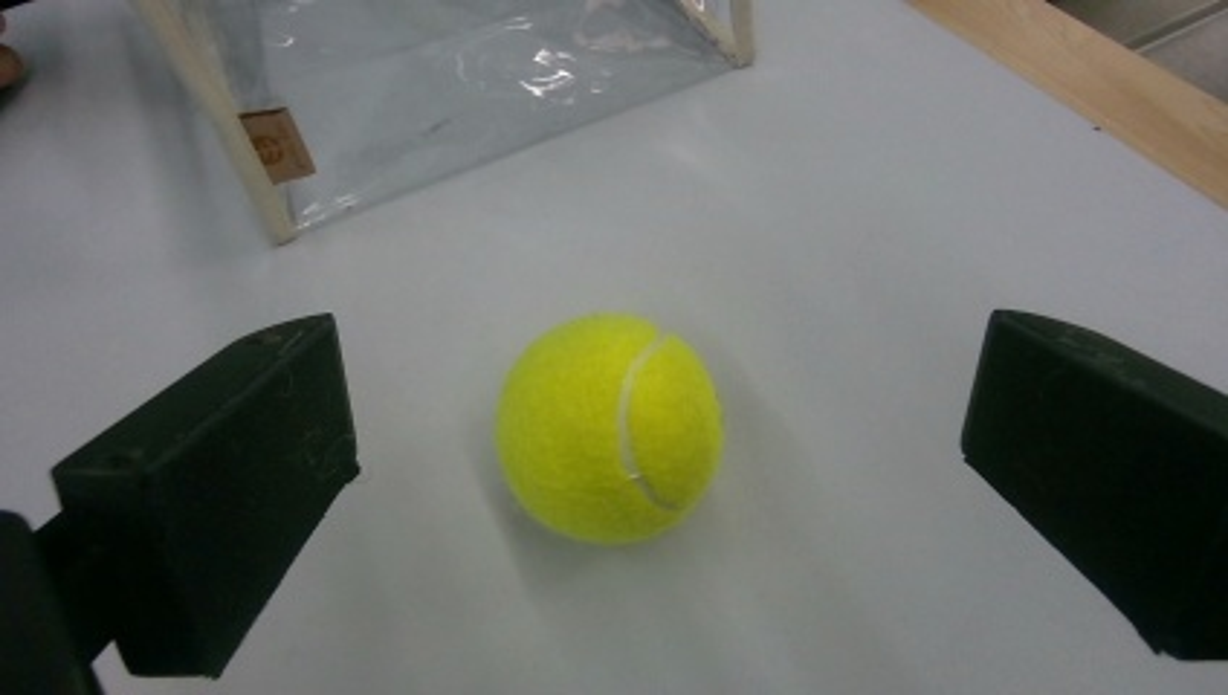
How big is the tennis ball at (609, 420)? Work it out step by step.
Real span ≈ 6.1 cm
Opposite edges: (609, 317), (609, 542)
Span in the image = 542 − 317 = 225 px
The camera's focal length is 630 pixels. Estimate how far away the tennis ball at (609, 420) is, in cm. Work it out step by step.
Distance = focal length × real span / span in the image = 630 × 6.1 / 225 = 17.1 cm
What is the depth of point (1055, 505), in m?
0.076
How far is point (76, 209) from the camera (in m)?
0.289
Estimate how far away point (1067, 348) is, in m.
0.074
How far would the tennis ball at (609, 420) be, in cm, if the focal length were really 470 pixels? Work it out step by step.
Distance = focal length × real span / span in the image = 470 × 6.1 / 225 = 12.7 cm
